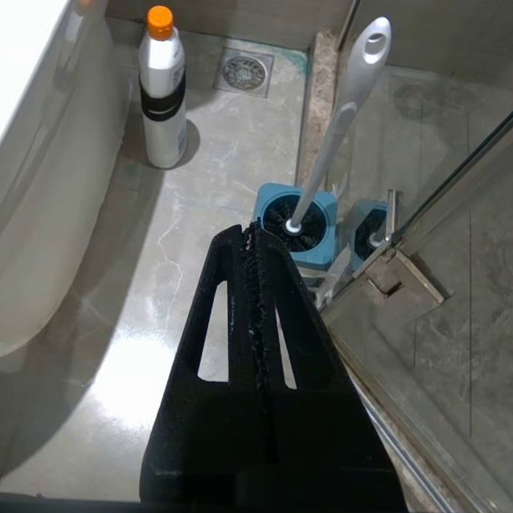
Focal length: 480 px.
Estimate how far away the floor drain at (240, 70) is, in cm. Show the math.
True size ≈ 9.7 cm
Endpoints: (219, 67), (269, 76)
Size in pixels = √((269 − 219)² + (76 − 67)²) = 51 px
Distance from the camera = focal length × true size ÷ size in pixels = 480 × 9.7 ÷ 51 = 91.3 cm
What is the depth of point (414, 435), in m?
0.595
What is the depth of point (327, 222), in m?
0.594
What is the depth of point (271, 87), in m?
0.895
